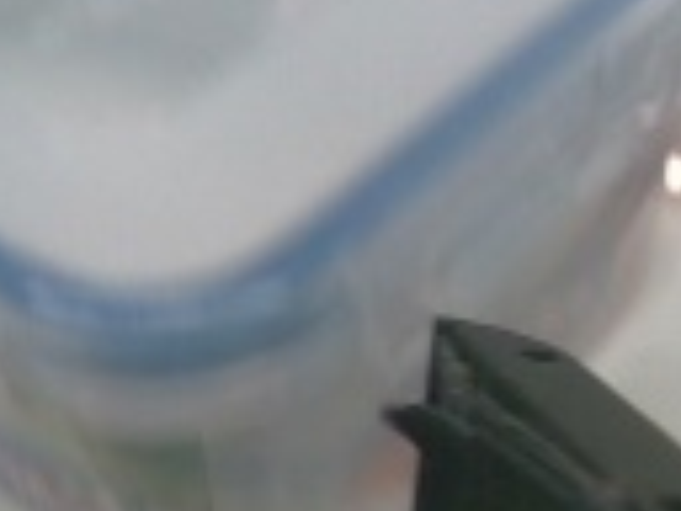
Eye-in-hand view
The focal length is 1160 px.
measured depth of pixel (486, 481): 9.2 cm
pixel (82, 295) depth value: 10.4 cm
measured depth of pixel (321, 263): 10.7 cm
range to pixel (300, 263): 10.7 cm
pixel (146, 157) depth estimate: 12.0 cm
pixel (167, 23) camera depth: 14.0 cm
